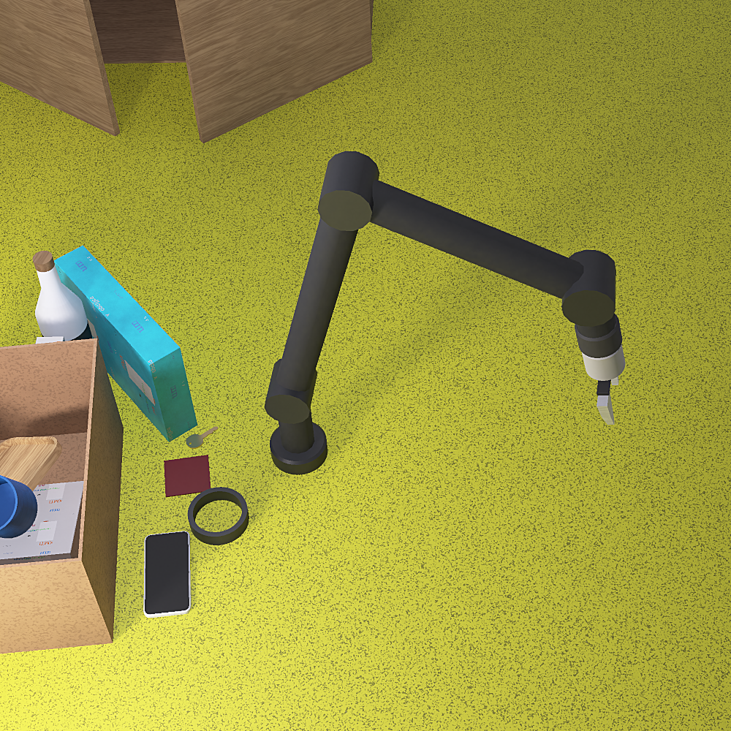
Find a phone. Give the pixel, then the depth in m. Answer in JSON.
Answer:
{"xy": [167, 574], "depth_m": 1.974}

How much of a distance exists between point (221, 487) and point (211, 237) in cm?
59.6

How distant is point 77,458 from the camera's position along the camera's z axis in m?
2.132

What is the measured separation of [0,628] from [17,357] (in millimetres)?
416

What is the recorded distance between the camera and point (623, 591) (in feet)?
6.333

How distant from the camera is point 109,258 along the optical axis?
2.441 m

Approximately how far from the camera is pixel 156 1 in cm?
297.7

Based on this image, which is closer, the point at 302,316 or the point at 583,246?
the point at 302,316

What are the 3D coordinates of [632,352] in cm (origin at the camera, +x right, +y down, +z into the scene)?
(45.2, -2.2, 223.2)

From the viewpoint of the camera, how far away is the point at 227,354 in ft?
7.451

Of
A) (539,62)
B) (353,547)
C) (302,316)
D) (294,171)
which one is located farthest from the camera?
(539,62)

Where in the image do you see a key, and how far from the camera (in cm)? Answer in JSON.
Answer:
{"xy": [199, 438], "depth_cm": 214.8}

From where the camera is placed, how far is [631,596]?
1924 mm

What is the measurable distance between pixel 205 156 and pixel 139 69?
0.335m

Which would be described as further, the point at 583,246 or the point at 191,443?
the point at 583,246

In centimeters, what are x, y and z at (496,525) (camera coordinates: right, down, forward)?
(20.0, 24.5, 201.5)

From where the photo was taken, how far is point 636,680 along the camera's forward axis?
6.022 feet

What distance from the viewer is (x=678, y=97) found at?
2.676 meters

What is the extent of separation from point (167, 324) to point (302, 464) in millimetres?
424
